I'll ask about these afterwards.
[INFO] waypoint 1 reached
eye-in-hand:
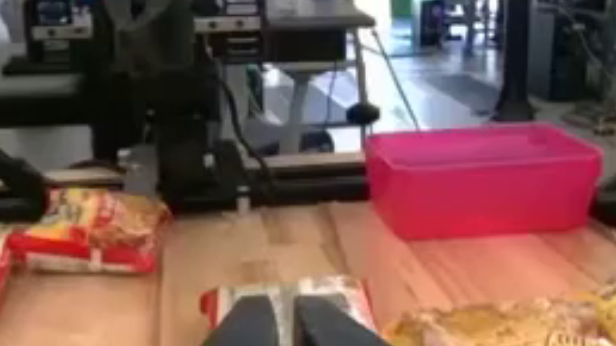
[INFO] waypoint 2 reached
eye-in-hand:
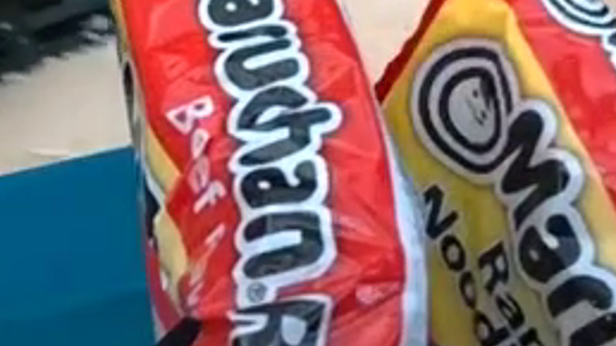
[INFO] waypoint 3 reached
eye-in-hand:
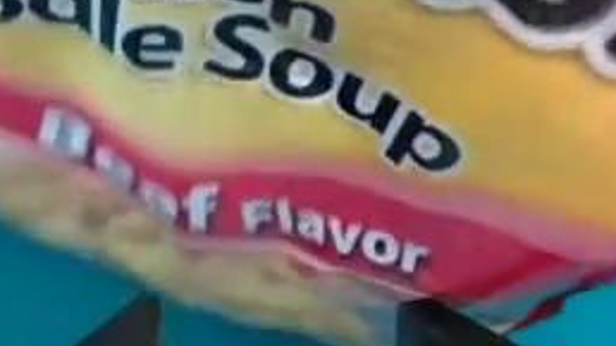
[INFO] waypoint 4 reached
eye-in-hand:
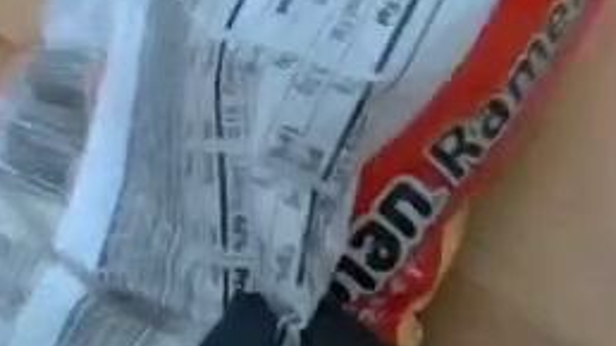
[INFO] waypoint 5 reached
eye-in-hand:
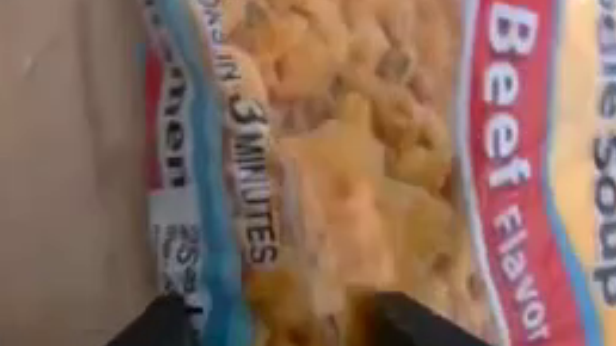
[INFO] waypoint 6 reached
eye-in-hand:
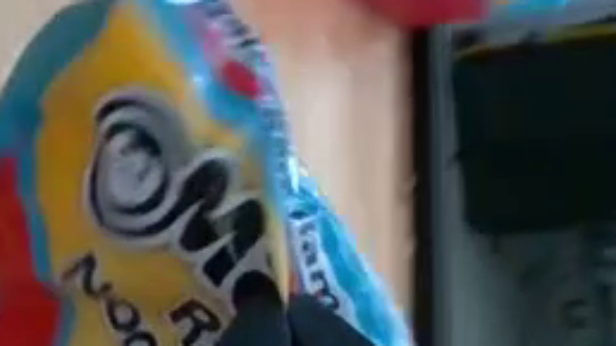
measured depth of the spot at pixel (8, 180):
13 centimetres.
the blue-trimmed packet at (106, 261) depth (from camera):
13 centimetres.
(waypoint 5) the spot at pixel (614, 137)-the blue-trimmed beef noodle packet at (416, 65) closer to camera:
The blue-trimmed beef noodle packet at (416, 65).
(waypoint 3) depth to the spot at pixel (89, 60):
8 centimetres.
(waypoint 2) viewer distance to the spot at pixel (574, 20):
12 centimetres.
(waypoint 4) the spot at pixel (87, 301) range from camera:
12 centimetres.
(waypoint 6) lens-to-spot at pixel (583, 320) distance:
285 centimetres.
